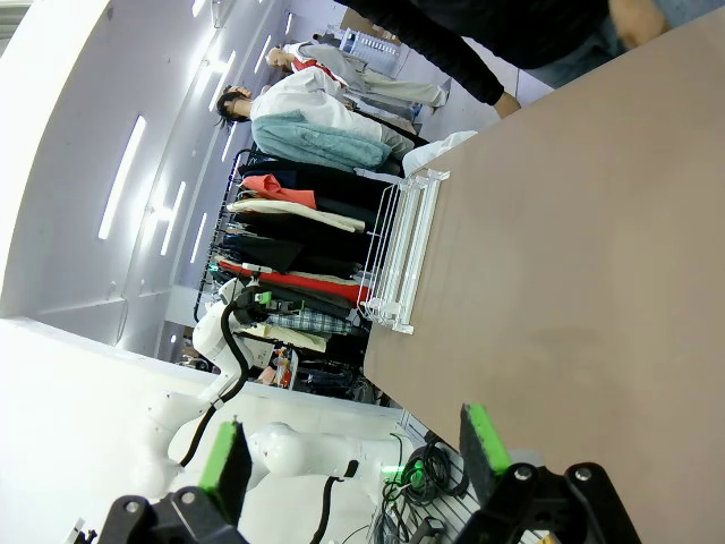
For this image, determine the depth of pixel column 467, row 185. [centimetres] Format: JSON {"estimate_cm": 79.9}
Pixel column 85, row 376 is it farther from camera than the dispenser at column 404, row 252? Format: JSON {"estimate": true}
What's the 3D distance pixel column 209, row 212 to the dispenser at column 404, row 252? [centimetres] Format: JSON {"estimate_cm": 489.6}
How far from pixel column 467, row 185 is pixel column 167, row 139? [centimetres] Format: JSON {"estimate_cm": 390.2}
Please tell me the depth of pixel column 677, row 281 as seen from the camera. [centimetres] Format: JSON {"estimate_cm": 31.3}
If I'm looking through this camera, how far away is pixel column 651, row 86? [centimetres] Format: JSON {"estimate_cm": 36.5}
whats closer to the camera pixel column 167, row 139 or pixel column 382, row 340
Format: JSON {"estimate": "pixel column 382, row 340"}
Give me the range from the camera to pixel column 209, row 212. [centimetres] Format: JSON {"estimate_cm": 531.0}
